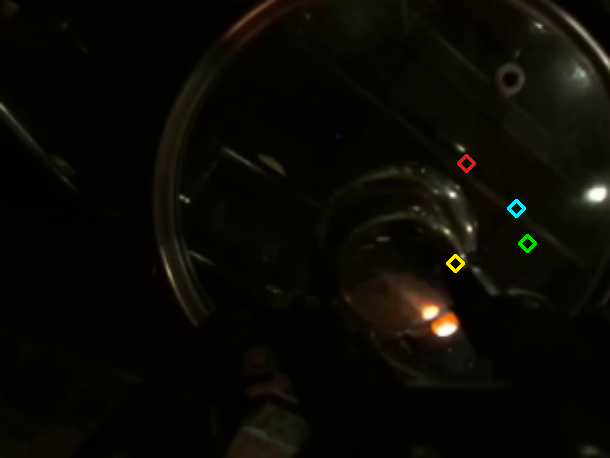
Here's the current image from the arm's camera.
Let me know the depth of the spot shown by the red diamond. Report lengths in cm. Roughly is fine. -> 22 centimetres
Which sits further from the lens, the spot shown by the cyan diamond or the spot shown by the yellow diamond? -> The spot shown by the cyan diamond
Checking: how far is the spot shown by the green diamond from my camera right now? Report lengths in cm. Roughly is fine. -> 22 centimetres
